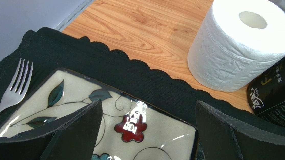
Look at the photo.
For the spot at pixel (105, 147) and the spot at pixel (126, 81), which is farther from the camera?

The spot at pixel (126, 81).

Do you think the spot at pixel (216, 77) or the floral plate @ (111, 136) is closer to the camera?

The floral plate @ (111, 136).

Estimate, in the real 3D scene, the distance from the floral plate @ (111, 136) to the spot at pixel (243, 141). Give it in m.

0.157 m.

Estimate the real-world distance between the spot at pixel (66, 68) and the spot at pixel (252, 150). Give it in m.

0.243 m.

